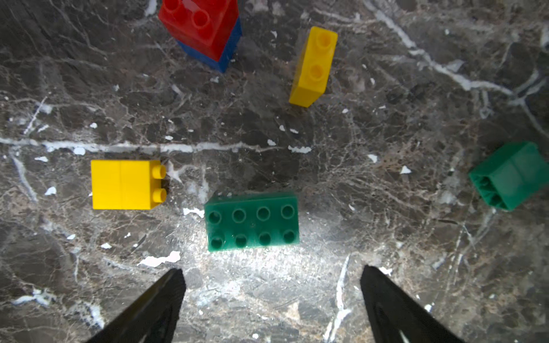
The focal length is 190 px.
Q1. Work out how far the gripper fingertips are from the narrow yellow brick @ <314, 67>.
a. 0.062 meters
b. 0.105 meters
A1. b.

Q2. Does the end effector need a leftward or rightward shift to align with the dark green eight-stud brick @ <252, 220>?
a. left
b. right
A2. a.

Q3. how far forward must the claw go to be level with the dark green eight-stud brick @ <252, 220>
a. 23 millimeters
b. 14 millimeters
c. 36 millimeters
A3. c.

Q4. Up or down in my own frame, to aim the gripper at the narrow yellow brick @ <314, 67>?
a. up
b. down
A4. a.

